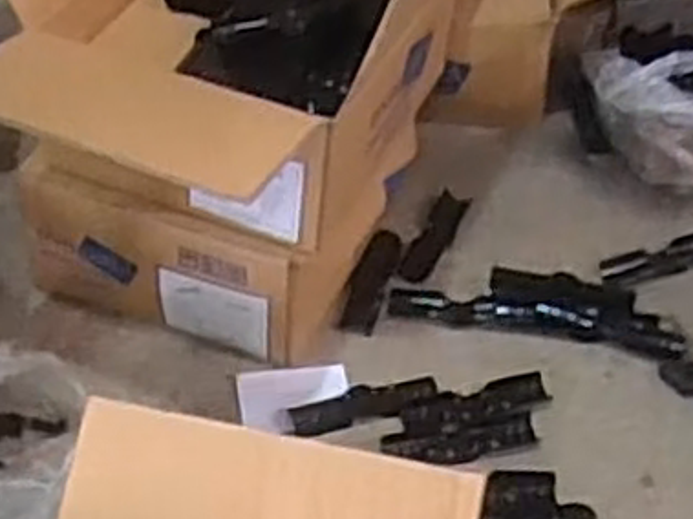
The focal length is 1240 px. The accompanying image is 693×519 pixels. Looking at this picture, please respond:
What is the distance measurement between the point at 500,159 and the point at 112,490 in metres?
0.673

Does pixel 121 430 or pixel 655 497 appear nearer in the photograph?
pixel 121 430

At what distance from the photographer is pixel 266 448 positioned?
77.8 cm

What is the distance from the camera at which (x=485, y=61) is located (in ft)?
4.223

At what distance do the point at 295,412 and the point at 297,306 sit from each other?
3.56 inches

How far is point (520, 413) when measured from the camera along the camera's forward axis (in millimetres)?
1046

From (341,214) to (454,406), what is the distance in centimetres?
18.8

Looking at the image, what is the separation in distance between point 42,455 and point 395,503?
1.156ft

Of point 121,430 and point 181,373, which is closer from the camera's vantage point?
point 121,430

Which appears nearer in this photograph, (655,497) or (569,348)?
(655,497)

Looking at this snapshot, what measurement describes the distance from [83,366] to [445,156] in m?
0.452

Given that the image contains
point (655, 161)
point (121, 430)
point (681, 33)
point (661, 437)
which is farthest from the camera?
point (681, 33)

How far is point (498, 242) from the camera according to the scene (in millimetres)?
1200

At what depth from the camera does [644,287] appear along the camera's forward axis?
3.779 ft

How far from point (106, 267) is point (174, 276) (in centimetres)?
7.0

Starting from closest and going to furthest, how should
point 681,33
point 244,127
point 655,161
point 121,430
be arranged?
point 121,430, point 244,127, point 655,161, point 681,33

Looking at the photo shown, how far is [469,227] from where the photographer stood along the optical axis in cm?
121.6

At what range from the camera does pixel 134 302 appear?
1.086m

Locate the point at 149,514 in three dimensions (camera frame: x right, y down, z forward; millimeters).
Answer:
(-124, 161, 770)

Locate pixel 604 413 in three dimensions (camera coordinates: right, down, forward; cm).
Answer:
(21.2, 12.8, 104.8)

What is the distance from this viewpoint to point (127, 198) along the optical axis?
1.035m

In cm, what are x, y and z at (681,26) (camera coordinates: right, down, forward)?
(36.5, -25.6, 139.8)

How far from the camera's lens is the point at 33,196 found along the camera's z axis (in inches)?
42.17
